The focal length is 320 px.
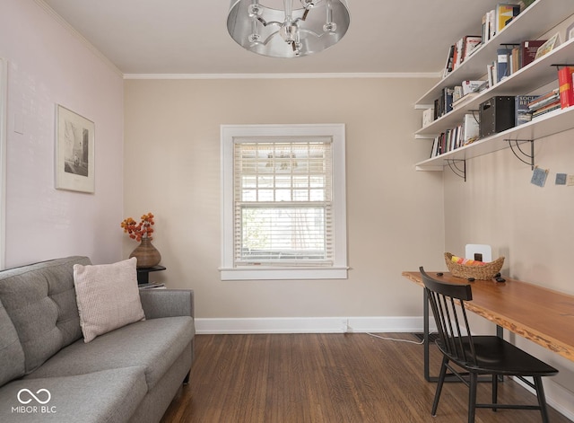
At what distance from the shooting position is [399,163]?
141 inches

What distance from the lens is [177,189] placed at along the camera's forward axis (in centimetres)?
356

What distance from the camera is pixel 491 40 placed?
2.19 meters

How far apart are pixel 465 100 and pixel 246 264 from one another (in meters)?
2.57

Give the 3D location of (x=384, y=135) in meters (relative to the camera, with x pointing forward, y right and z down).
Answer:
(3.58, 1.08, -0.84)

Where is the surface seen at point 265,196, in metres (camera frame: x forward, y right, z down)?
(3.57, -0.23, -0.17)

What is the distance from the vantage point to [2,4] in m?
2.03

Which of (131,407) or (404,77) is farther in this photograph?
(404,77)

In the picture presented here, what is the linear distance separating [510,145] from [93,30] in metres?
3.47

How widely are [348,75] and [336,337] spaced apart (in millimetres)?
2815

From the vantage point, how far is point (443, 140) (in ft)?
10.1

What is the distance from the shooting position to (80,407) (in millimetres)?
1266

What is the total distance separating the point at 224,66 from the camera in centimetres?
339

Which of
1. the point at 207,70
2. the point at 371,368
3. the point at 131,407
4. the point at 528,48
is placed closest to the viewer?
the point at 131,407

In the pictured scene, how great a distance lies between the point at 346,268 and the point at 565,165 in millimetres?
2055

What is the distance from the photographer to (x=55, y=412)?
123 centimetres

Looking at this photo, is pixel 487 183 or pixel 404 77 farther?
pixel 404 77

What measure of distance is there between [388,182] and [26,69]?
3.27 metres

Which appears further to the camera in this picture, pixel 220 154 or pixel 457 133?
pixel 220 154

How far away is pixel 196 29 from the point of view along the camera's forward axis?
271cm

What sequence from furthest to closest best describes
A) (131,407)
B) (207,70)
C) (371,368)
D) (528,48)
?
(207,70)
(371,368)
(528,48)
(131,407)

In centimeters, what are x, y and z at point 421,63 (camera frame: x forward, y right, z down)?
(335, 140, -153)

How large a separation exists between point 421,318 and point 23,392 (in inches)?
132
